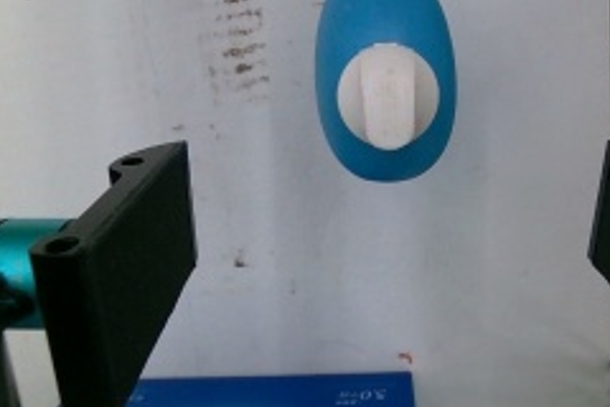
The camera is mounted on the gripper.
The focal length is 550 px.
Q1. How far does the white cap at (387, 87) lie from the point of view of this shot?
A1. 171 millimeters.

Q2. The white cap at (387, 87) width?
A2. 33 millimeters.

